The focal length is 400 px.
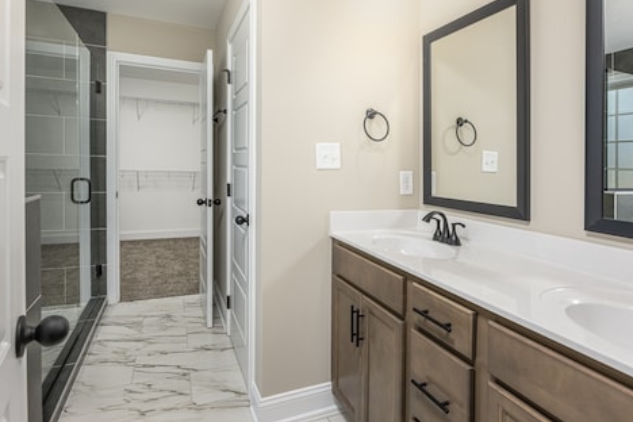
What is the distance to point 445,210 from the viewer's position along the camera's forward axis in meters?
2.07

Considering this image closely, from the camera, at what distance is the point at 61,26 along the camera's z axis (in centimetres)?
258

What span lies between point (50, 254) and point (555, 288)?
93.9 inches

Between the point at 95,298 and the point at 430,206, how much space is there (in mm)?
2858

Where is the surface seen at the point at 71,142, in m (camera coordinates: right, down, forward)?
(-1.70, -0.48, 2.79)

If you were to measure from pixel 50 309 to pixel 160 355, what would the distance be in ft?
2.56

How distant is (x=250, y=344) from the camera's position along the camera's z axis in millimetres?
2165

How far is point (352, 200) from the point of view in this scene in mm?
2086

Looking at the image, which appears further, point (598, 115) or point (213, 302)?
point (213, 302)

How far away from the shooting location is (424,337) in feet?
4.36

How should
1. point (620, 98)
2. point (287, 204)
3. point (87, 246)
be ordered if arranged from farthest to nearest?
point (87, 246) → point (287, 204) → point (620, 98)

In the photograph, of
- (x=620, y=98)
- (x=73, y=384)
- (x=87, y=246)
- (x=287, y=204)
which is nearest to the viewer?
(x=620, y=98)

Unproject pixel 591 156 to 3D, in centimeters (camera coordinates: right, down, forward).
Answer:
(95, -19, 133)

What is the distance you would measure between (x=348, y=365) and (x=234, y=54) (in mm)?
1994

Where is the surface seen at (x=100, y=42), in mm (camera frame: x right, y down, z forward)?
(-1794, -1409, 3315)

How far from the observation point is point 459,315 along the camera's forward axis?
115cm

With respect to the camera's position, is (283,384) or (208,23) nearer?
(283,384)

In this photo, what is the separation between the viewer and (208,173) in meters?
3.06

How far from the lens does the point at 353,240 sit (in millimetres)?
1884

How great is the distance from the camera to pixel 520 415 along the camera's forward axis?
0.95 m

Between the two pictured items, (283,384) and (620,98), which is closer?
(620,98)

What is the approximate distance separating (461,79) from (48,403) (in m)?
2.57

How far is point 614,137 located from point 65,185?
2981 mm
